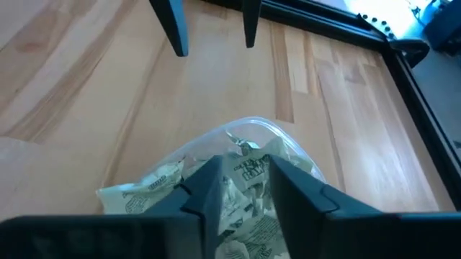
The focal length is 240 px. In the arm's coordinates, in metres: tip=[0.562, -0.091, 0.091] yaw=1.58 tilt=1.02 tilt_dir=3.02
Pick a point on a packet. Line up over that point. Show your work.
Packet: at (248, 169)
Spot straight below the gripper: (229, 203)
Error right in the picture ≈ 0.013 m
Error up in the picture ≈ 0.023 m
Picture right, in the arm's axes = (cos(yaw), sin(yaw)) = (cos(1.58), sin(1.58)) = (-0.009, 1.000)
Picture up, in the arm's axes = (-sin(yaw), cos(yaw)) = (-1.000, -0.009)
Move = error right × picture right + error up × picture up = 0.013 × (-0.009, 1.000) + 0.023 × (-1.000, -0.009) = (-0.023, 0.013) m
New position = tip + move = (0.562, -0.091) + (-0.023, 0.013) = (0.539, -0.078) m
Distance to move = √((-0.023)² + 0.013²) = 0.026 m
Already lined up (within 0.02 m)? 0.026 ≥ 0.02, so no
